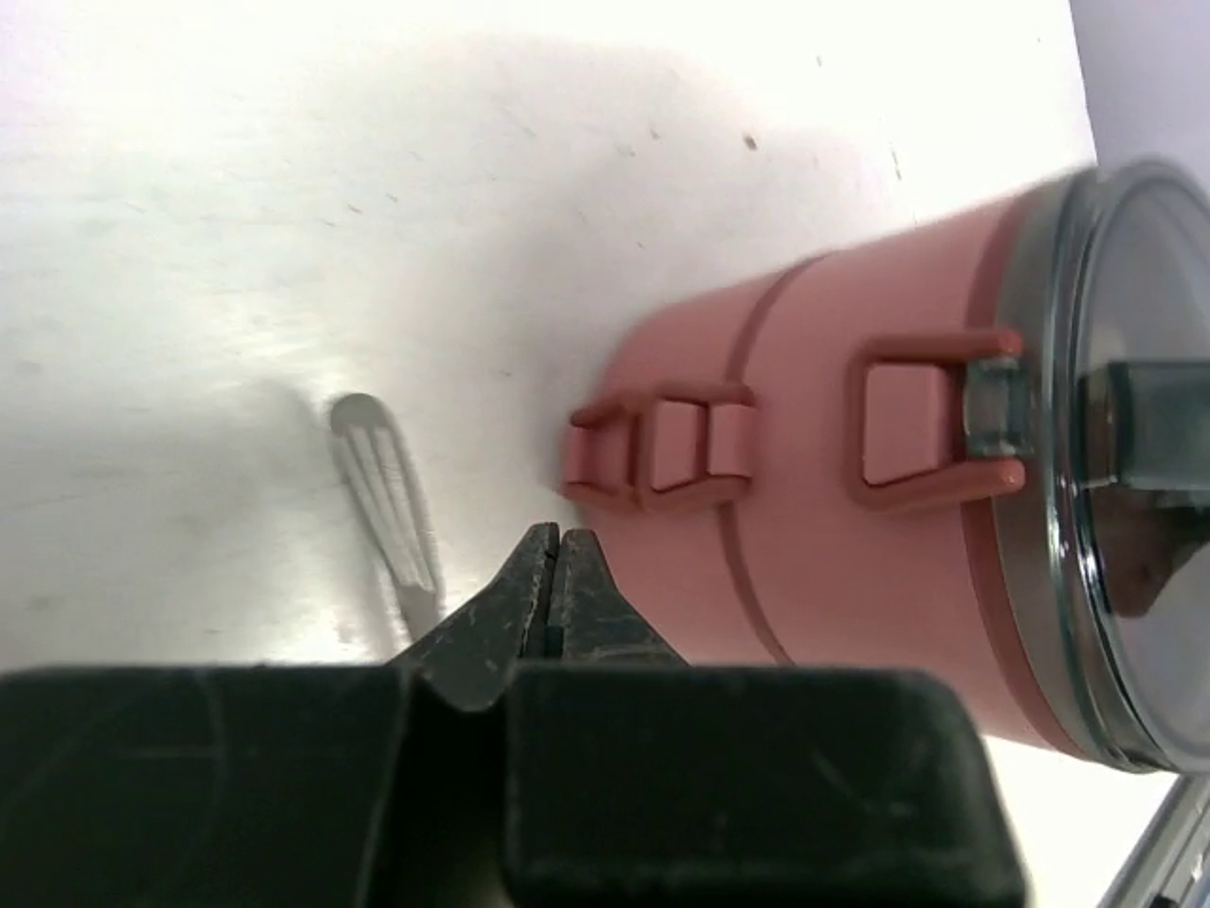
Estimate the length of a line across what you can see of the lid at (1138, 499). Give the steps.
Real size ≈ 11.8 cm
Edge pixels: (1138, 167), (1138, 717)
Apparent size = 717 - 167 = 550 px
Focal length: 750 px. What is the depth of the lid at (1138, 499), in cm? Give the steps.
Distance = focal length · real size / apparent size = 750 · 11.8 / 550 = 16.1 cm
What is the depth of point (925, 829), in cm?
3.0
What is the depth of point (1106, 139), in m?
0.566
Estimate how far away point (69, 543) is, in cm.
16.8
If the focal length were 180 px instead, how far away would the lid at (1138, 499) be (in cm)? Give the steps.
Distance = focal length · real size / apparent size = 180 · 11.8 / 550 = 3.9 cm
